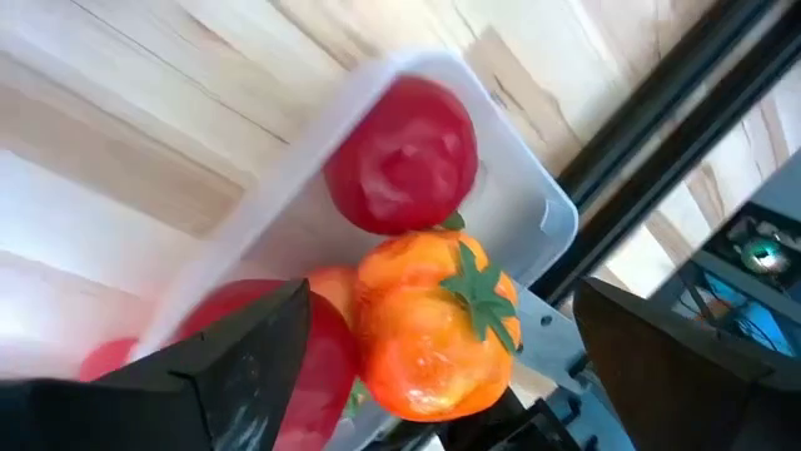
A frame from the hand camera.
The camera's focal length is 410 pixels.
Tell me how far the end effector's fingertips are from the orange pepper at (432, 331).
Answer:
35mm in a straight line.
